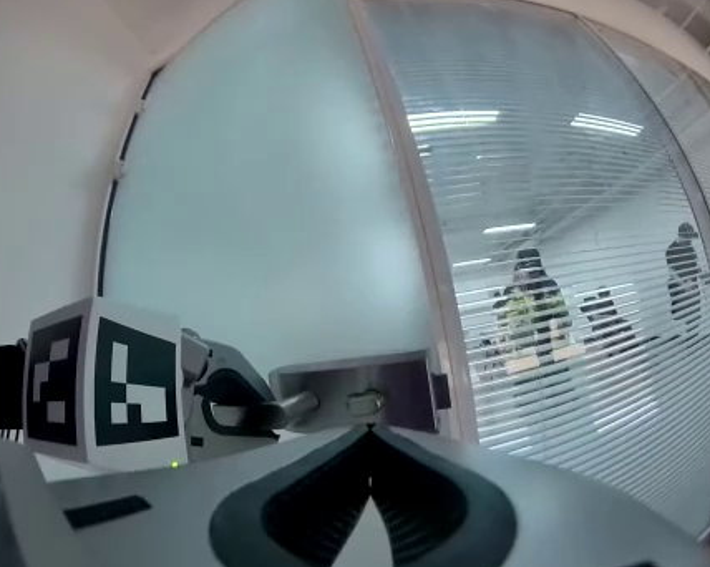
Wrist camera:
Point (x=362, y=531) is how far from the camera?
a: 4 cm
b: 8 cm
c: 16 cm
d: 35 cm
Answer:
d: 35 cm
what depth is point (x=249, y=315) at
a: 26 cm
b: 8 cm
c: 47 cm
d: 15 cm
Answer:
c: 47 cm
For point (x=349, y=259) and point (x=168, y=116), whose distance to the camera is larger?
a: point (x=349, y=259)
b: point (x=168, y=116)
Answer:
b: point (x=168, y=116)
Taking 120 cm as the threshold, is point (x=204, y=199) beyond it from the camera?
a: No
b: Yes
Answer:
a: No
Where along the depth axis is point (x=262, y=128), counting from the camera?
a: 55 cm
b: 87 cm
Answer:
a: 55 cm
